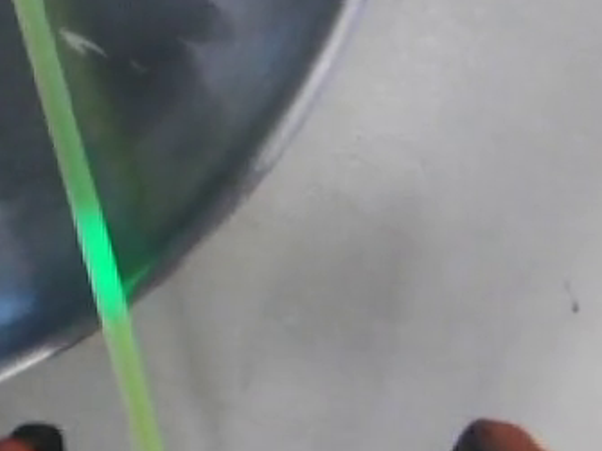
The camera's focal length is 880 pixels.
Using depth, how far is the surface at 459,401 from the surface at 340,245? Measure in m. Approximately 0.041 m.
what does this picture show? a close-up of a pale grey surface with part of a dark, shiny round object, a thin green strip crossing its edge, and gripper tips at the bottom.
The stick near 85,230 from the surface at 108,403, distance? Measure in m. Approximately 0.038 m.
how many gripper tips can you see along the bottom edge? two
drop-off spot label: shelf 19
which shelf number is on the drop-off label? shelf 19
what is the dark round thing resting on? it's on a pale grey surface.
